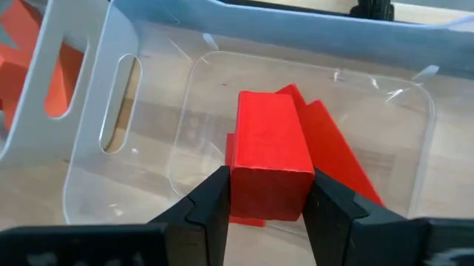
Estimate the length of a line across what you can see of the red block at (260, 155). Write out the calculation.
True size ≈ 2.8 cm
Edge pixels: (233, 154), (310, 159)
Size in pixels = √((310 − 233)² + (159 − 154)²) = 77 px
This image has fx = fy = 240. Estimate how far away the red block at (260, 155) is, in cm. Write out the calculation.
Distance from the camera = focal length × true size / size in pixels = 240 × 2.8 / 77 = 8.7 cm
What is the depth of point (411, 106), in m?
0.163
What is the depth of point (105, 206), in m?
0.209
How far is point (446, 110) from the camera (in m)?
0.158
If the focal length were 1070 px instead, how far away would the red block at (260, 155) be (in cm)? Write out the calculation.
Distance from the camera = focal length × true size / size in pixels = 1070 × 2.8 / 77 = 38.9 cm
